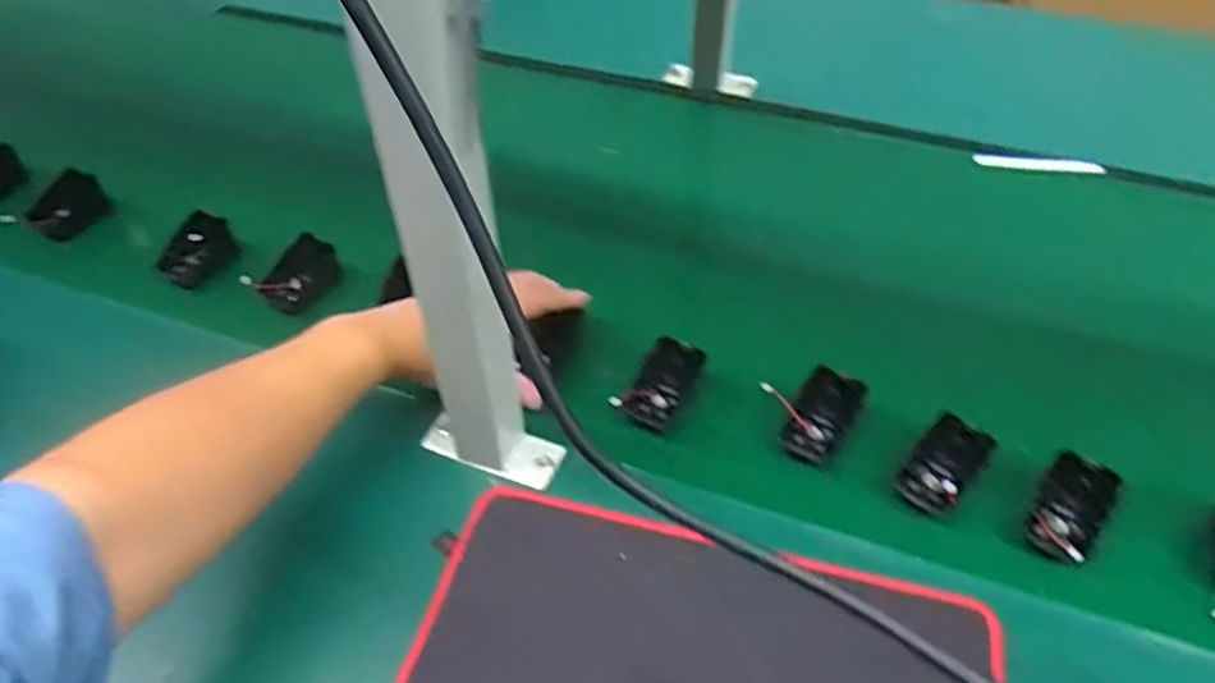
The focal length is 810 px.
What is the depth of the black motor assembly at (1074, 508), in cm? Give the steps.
Edges: (1093, 463), (1046, 557)
Actual size ≈ 7.0 cm
Size in pixels = √((1093 − 1046)² + (557 − 463)²) = 105 px
Depth = focal length × actual size ÷ size in pixels = 810 × 7.0 ÷ 105 = 54.0 cm
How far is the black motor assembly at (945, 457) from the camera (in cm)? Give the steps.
Edges: (971, 426), (912, 507)
Actual size ≈ 7.0 cm
Size in pixels = √((971 − 912)² + (507 − 426)²) = 100 px
Depth = focal length × actual size ÷ size in pixels = 810 × 7.0 ÷ 100 = 56.7 cm
